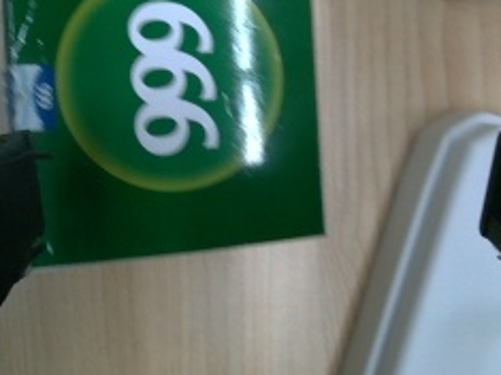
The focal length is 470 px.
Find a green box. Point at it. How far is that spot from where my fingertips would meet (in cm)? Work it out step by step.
Where the fingertips would meet: at (259, 148), depth ~ 11.2 cm
Green box: at (158, 9), depth ~ 10.9 cm
Ahead = object depth - fingertip depth = 10.9 - 11.2 = -0.3 cm
Right of the fingertips ~ -2.4 cm
Down from the fingertips ~ -3.3 cm
Straight-line distance = sqrt(ahead**2 + right**2 + down**2) = sqrt((-0.3)**2 + (-2.4)**2 + (-3.3)**2) = 4.1 cm
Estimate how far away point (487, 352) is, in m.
0.181
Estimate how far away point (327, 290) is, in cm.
19.7
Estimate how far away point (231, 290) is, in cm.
19.0
